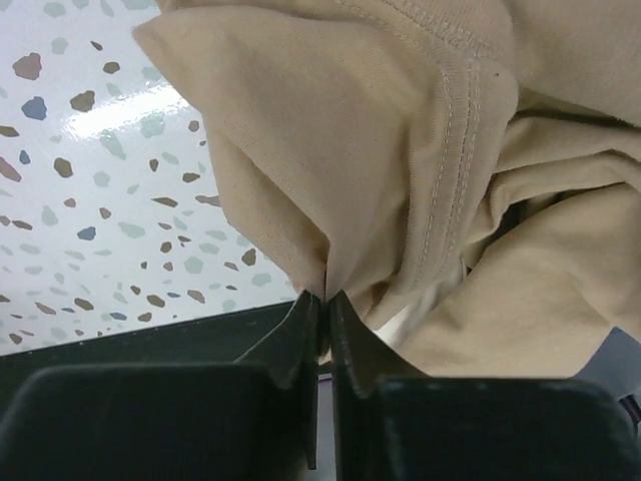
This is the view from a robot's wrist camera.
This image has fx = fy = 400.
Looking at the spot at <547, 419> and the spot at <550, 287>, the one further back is the spot at <550, 287>.
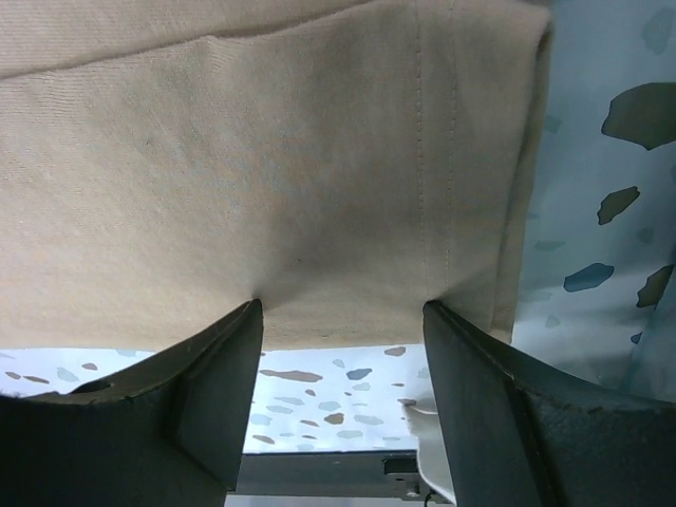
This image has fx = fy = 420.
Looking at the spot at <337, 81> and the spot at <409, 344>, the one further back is the spot at <409, 344>.
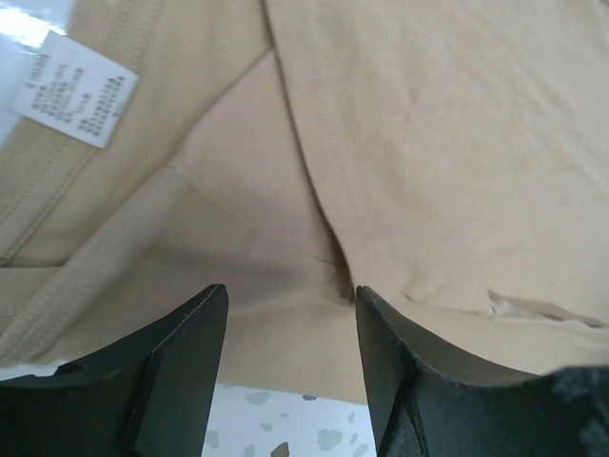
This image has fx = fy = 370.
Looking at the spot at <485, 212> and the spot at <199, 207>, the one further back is the spot at <485, 212>.
